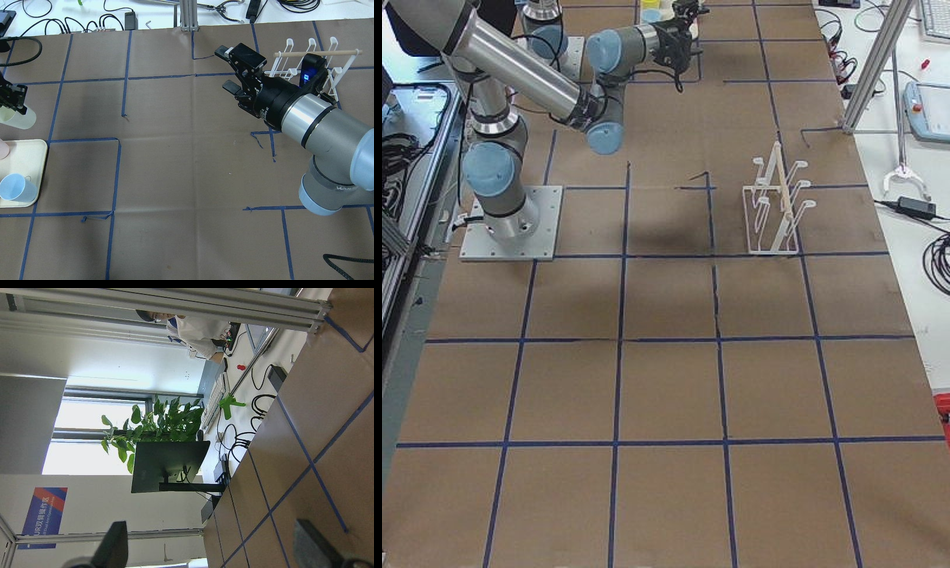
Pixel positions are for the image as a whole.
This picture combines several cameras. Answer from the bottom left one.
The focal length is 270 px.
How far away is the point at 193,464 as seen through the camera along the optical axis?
127.1cm

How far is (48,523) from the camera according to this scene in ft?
8.063

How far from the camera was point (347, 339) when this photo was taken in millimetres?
526

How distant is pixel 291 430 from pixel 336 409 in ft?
0.527

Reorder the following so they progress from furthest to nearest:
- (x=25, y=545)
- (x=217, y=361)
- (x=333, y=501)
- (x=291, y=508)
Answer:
(x=217, y=361) > (x=25, y=545) > (x=291, y=508) > (x=333, y=501)

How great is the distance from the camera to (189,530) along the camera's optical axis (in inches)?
56.38

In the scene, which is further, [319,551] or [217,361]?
[217,361]

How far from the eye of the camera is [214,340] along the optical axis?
1687 millimetres

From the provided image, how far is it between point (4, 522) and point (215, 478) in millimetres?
967

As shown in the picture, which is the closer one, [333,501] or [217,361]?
[333,501]

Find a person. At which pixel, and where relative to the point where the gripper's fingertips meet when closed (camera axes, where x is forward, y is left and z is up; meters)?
[195, 337], offset (1.504, -0.036, 0.611)

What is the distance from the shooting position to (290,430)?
2.308ft

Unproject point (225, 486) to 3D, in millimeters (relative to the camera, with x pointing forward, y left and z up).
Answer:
(1277, -177, -276)

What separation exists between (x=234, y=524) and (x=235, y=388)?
0.521 meters

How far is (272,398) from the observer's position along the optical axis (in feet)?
2.776

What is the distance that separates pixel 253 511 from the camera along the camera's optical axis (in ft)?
2.918

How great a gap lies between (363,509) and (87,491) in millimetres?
2640

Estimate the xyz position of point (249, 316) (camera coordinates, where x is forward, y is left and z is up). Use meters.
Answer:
(0.554, -0.124, 0.229)
